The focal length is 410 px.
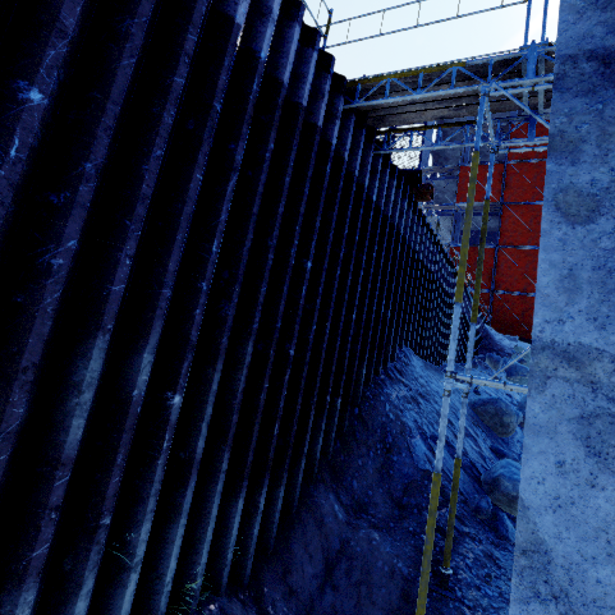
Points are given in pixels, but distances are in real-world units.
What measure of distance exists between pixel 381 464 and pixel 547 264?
7327 mm

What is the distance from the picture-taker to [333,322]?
7.27 metres

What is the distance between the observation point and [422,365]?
448 inches

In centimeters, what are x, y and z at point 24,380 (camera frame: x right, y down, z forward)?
(-196, 49, 291)

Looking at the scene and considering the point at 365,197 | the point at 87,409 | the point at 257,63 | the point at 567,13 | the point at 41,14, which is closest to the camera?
the point at 567,13

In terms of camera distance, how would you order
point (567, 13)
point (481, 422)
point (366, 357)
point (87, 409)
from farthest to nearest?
point (481, 422), point (366, 357), point (87, 409), point (567, 13)

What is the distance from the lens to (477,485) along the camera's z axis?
8400mm

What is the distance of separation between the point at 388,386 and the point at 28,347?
751cm

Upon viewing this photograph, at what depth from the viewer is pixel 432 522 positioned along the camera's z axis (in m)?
4.69

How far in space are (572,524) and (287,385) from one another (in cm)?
501

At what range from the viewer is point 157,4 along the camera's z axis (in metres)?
3.44

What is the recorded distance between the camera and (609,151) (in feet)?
3.89

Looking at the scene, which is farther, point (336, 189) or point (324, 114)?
point (336, 189)

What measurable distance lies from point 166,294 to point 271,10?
3667mm

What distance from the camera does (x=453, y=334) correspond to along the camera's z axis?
4.94m

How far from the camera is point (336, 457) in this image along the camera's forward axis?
7618 millimetres

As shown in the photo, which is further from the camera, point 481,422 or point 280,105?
point 481,422

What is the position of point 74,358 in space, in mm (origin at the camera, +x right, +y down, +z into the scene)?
(-1832, 389, 3277)

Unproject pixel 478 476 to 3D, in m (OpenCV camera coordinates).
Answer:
(3.53, 3.43, 8.73)

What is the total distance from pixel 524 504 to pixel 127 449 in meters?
3.46

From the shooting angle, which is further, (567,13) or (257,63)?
(257,63)

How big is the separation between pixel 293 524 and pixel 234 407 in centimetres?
260

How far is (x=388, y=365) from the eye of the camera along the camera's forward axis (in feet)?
32.4
